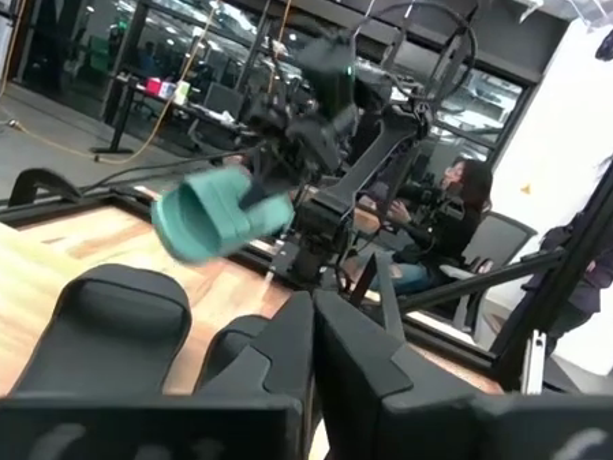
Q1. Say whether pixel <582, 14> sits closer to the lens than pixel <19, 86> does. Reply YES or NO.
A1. YES

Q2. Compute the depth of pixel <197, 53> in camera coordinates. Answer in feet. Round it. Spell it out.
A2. Fifteen feet

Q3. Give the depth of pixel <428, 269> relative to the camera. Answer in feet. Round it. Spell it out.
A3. Seven feet

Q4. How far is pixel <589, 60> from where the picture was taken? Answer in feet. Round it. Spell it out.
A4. Thirteen feet

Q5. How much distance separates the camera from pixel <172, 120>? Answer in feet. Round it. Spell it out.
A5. Fifteen feet

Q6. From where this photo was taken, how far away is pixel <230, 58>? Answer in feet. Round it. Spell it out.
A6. Fifteen feet

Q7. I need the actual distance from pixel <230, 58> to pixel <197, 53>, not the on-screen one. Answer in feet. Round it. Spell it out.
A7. One foot

